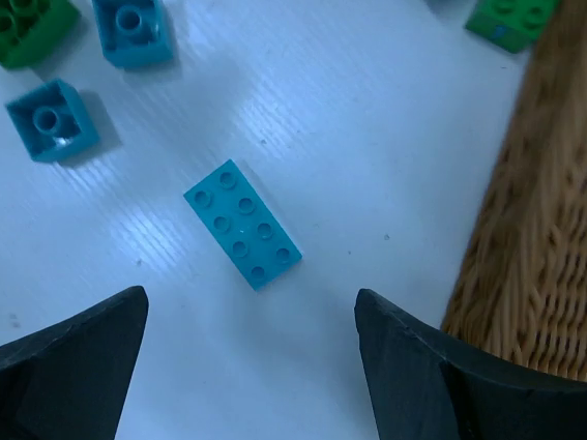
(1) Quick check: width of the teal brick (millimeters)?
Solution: That'd be about 30 mm.
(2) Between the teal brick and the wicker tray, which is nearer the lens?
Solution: That would be the wicker tray.
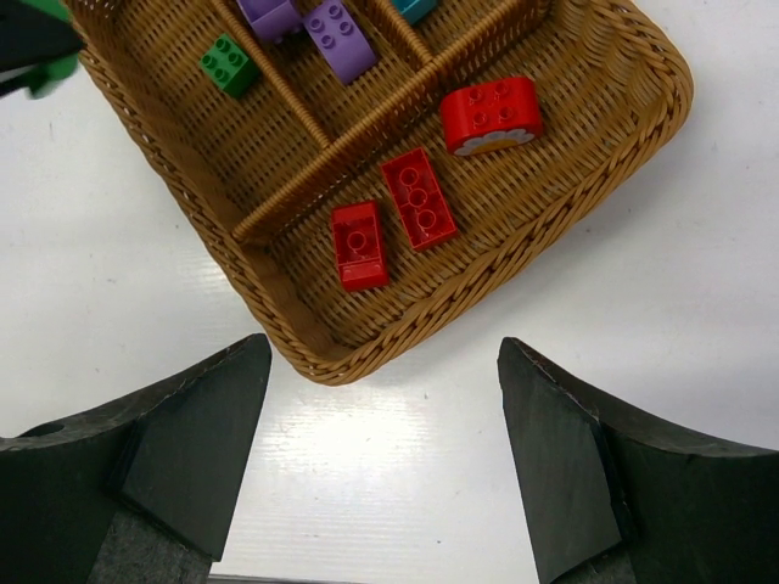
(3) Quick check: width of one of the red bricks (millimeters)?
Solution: That'd be about 33 mm.
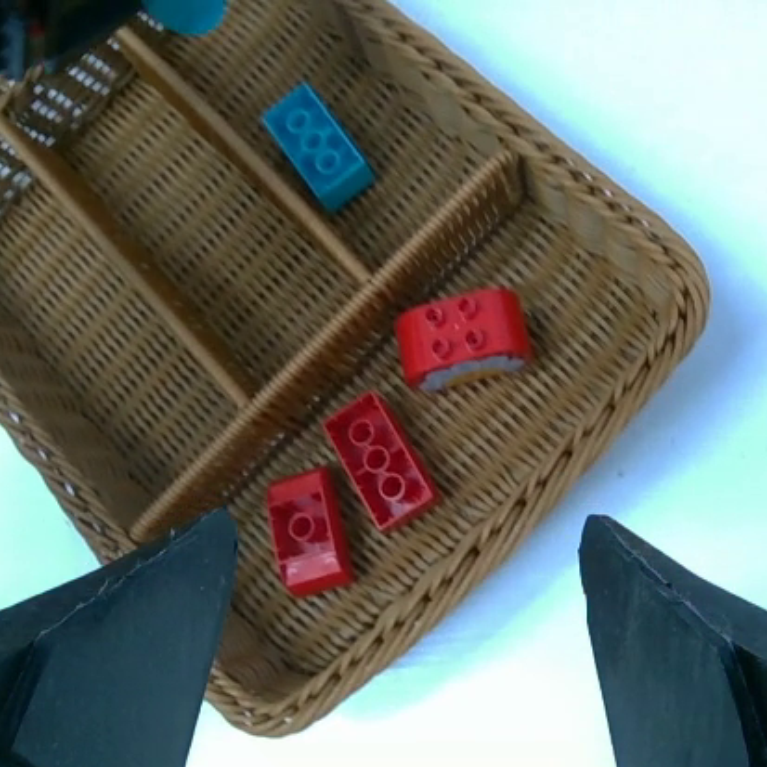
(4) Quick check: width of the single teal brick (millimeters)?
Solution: That'd be about 35 mm.
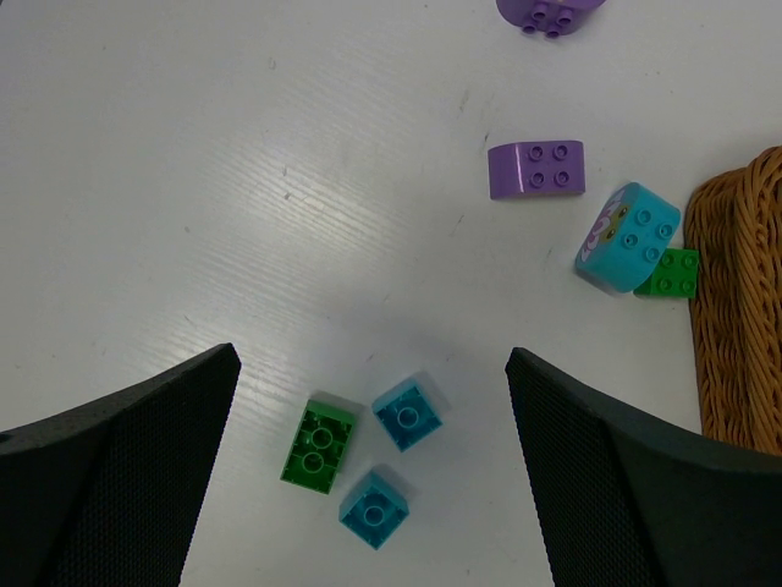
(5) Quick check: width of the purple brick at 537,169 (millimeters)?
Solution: That'd be about 32 mm.
